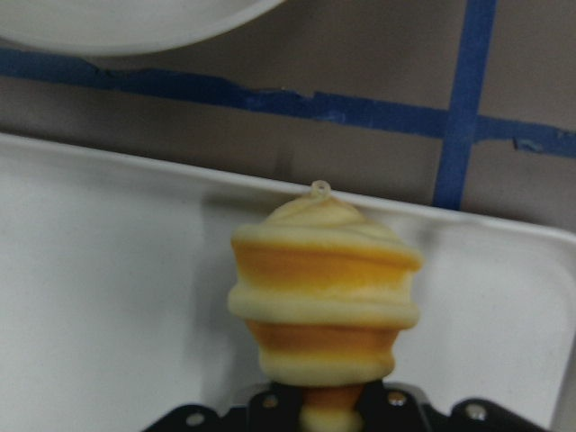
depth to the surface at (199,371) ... 16.1 centimetres.
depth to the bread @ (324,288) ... 11.0 centimetres.
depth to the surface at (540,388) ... 15.0 centimetres.
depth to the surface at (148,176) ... 15.1 centimetres.
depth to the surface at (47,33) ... 12.8 centimetres.
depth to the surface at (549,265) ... 14.4 centimetres.
